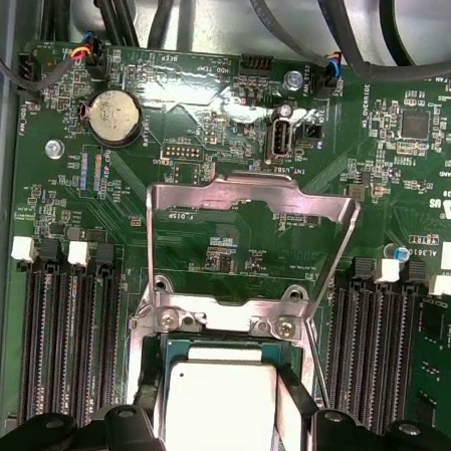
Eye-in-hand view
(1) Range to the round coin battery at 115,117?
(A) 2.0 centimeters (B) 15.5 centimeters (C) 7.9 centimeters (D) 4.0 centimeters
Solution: B
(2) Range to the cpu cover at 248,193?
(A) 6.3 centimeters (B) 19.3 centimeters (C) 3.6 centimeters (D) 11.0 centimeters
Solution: D
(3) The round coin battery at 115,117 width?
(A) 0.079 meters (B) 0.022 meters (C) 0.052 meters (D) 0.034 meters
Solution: B
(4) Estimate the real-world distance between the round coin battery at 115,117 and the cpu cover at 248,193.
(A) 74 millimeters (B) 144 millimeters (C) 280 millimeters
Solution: A
